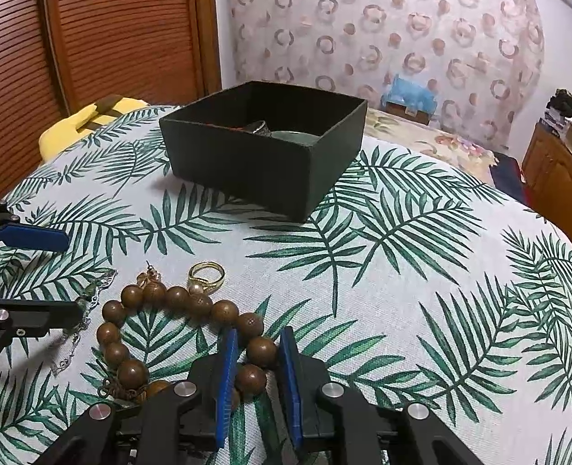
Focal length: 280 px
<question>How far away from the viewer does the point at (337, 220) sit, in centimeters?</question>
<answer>19.0 centimetres.</answer>
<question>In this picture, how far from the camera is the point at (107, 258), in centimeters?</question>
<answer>16.0 centimetres.</answer>
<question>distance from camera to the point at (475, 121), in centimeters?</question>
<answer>153.0 centimetres.</answer>
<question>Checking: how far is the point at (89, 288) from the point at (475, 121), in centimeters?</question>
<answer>219.3 centimetres.</answer>
